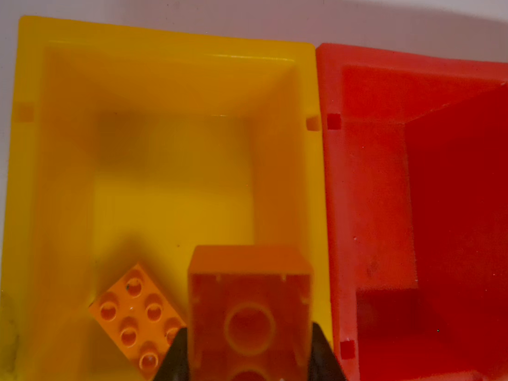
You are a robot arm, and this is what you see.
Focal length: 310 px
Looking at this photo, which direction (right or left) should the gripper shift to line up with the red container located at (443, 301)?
Right
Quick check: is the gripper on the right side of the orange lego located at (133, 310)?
Yes
